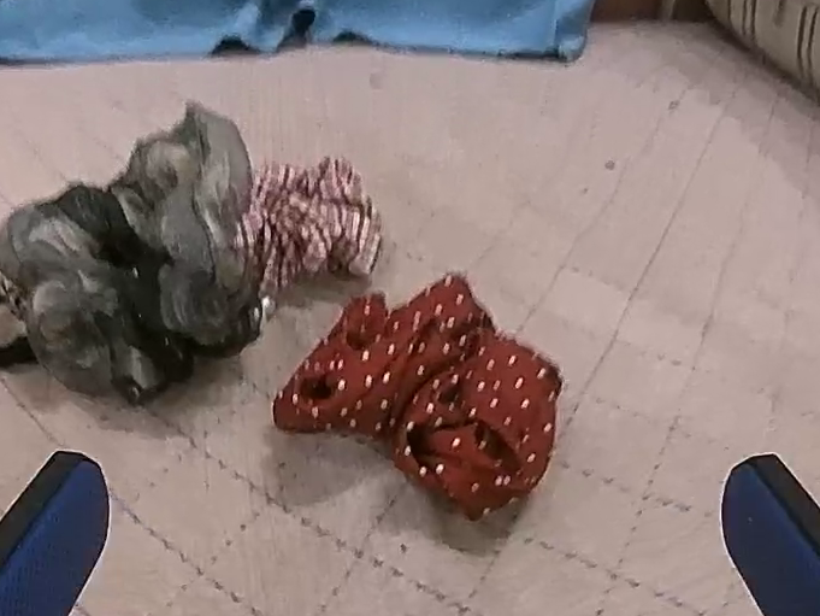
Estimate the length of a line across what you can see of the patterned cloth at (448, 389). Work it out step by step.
Physical size ~ 8.0 cm
Edge pixels: (328, 333), (553, 438)
Apparent size = sqrt((553 - 328)**2 + (438 - 333)**2) = 248 px
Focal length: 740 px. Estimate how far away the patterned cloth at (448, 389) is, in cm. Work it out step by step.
Distance from the camera = focal length * physical size / apparent size = 740 * 8.0 / 248 = 23.9 cm
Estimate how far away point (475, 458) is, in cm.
19.9
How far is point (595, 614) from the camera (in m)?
0.185
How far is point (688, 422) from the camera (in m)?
0.249
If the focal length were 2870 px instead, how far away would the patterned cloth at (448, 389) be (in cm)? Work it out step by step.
Distance from the camera = focal length * physical size / apparent size = 2870 * 8.0 / 248 = 92.6 cm
